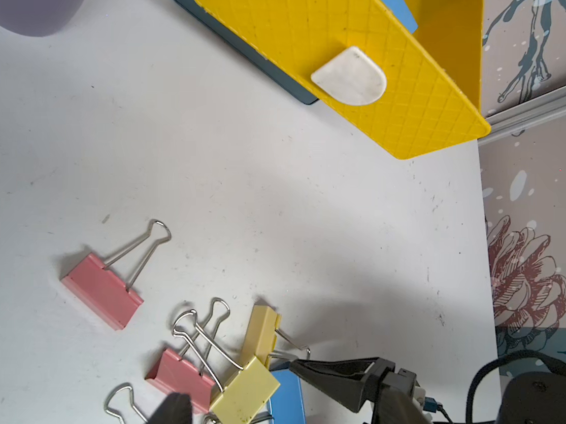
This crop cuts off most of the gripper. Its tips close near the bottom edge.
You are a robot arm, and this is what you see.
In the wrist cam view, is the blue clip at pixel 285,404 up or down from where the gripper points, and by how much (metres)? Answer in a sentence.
In the wrist camera image, the vertical offset of the blue clip at pixel 285,404 from the gripper's pointing line is 0.190m down.
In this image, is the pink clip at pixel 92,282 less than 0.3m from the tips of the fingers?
yes
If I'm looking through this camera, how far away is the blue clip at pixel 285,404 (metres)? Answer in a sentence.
The blue clip at pixel 285,404 appears at a camera distance of 0.301m.
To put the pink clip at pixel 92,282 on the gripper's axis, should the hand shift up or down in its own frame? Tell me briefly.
It's down in the gripper's frame.
